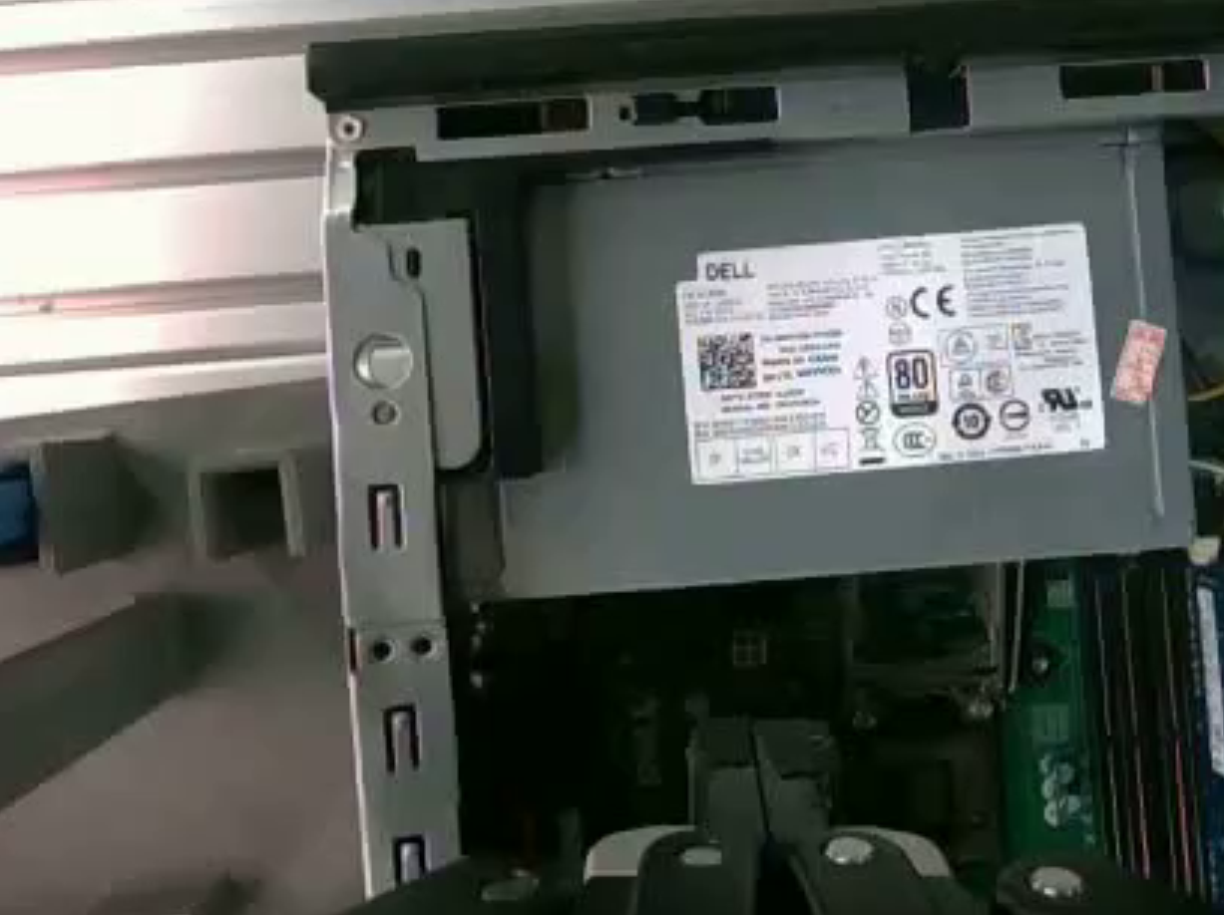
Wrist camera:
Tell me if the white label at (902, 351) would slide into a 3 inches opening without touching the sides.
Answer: yes
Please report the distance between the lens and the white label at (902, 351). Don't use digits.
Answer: nine inches
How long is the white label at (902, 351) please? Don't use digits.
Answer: three inches
